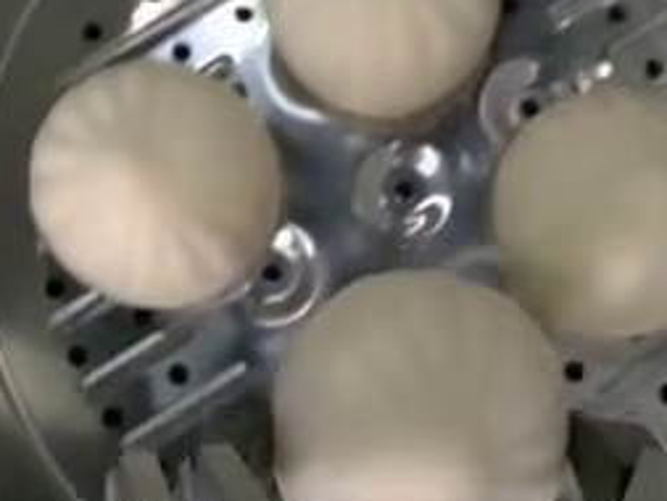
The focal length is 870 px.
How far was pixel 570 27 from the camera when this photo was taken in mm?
288

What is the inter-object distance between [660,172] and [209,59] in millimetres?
153

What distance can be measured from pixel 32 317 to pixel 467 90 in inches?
6.34

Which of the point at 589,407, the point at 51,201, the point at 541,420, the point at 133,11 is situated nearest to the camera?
the point at 541,420

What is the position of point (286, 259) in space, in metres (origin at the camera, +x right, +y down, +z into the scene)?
(-0.015, 0.003, 0.288)

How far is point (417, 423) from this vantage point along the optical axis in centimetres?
21.9

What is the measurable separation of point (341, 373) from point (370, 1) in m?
0.108

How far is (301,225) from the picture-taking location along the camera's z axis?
289 millimetres

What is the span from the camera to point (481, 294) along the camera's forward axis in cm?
23.7

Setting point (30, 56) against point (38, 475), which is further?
point (30, 56)

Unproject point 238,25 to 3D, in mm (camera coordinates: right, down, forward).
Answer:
(-32, -78, 297)

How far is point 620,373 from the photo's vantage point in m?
0.279

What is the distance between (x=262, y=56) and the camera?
29.5 cm

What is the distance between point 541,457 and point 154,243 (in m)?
0.120

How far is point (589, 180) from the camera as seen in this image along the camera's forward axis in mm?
245

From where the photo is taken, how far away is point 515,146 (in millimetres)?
268

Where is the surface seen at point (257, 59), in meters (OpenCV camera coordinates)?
(-0.026, -0.065, 0.295)

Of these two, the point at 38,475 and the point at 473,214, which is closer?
the point at 38,475

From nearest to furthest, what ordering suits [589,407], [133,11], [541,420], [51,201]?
[541,420]
[51,201]
[589,407]
[133,11]

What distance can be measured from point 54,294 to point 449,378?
0.140 metres

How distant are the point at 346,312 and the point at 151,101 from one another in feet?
0.273

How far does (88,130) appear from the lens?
24.9 centimetres

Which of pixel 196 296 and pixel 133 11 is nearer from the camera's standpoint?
pixel 196 296
